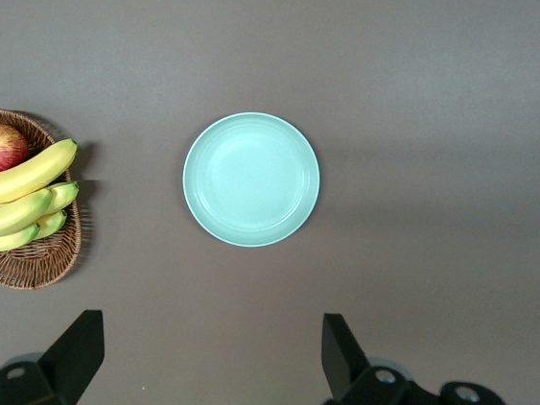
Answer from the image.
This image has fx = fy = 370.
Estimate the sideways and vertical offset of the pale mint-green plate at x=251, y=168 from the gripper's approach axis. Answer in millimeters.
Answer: 32 millimeters right / 66 millimeters up
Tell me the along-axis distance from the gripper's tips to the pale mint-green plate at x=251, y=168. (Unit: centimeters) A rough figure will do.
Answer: 40 centimeters
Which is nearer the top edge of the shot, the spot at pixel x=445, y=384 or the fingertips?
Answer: the fingertips
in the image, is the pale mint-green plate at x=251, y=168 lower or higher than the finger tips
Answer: higher
